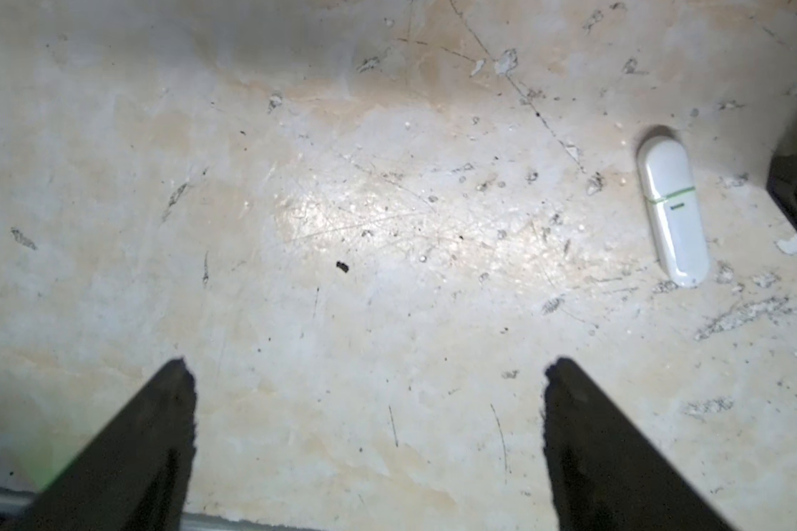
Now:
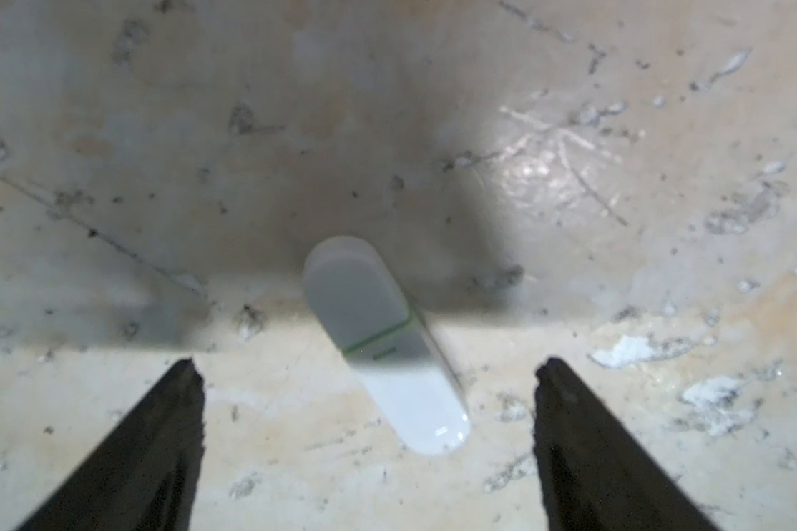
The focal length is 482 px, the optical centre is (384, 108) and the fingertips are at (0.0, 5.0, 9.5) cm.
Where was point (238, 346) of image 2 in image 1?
[584, 199]
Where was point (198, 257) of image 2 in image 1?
[583, 138]
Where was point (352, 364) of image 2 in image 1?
[652, 215]
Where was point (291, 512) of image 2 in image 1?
[573, 331]
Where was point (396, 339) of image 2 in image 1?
[685, 197]
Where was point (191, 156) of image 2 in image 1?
[600, 81]
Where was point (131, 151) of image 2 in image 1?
[573, 73]
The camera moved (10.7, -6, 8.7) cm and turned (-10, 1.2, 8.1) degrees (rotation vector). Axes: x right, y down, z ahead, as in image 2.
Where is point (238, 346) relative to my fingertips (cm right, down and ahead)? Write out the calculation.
Same point in image 1: (584, 199)
Lens distortion: small
With the camera's turn undone = (584, 199) rotated by (10, -1.2, -8.1) degrees = (575, 86)
Disparity in x = 575 − 238 = 337 px
Pixels from centre = 575 − 384 = 191 px
Depth = (focal length × move right − pixels from centre × move ahead) ÷ disparity = (482 × 10.7 − 191 × 8.7) ÷ 337 = (5157.4 − 1661.7) ÷ 337 = 3495.7 ÷ 337 = 10.4 cm
Right of the camera ≈ -3.2 cm
Down from the camera ≈ 4.8 cm
From the fingertips = (right, down, depth) − fingertips = (-3.2, 4.8, 10.4) − (0.0, 5.0, 9.5) = (-3.2, -0.2, 0.9) cm
Is that point where the fingertips would close? maybe
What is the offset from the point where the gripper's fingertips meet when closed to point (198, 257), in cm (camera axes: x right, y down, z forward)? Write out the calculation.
Same point in image 1: (583, 138)
Lens distortion: small
With the camera's turn undone = (583, 138) rotated by (10, -1.2, -8.1) degrees = (569, 26)
Disparity in x = 569 − 198 = 371 px
Pixels from centre = 569 − 384 = 185 px
Depth = (focal length × move right − pixels from centre × move ahead) ÷ disparity = (482 × 10.7 − 185 × 8.7) ÷ 371 = (5157.4 − 1609.5) ÷ 371 = 3547.9 ÷ 371 = 9.6 cm
Right of the camera ≈ -3.7 cm
Down from the camera ≈ 2.8 cm
From the fingertips = (right, down, depth) − fingertips = (-3.7, 2.8, 9.6) − (0.0, 5.0, 9.5) = (-3.7, -2.2, 0.1) cm
Is that point where the fingertips would close? no
